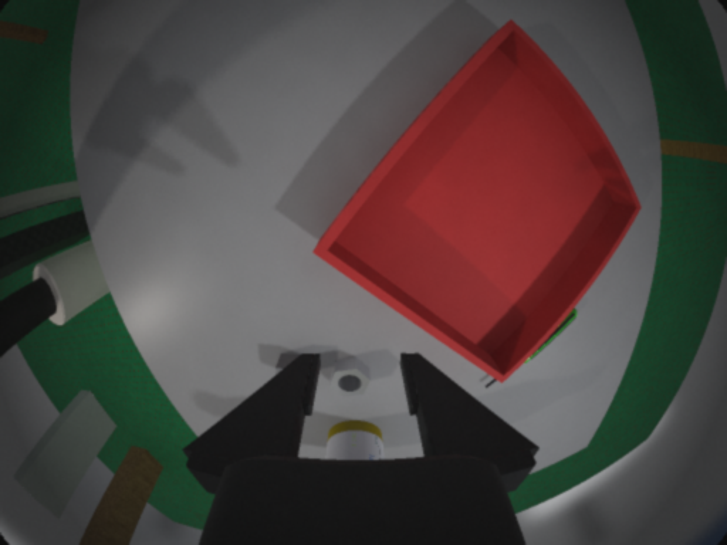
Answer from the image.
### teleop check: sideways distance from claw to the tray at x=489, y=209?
0.099 m right

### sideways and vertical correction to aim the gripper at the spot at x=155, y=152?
0.171 m left / 0.106 m up

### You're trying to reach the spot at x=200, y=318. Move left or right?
left

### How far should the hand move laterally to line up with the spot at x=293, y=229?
0.049 m left

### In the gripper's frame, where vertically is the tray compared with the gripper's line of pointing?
0.050 m up

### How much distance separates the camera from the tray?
0.195 m

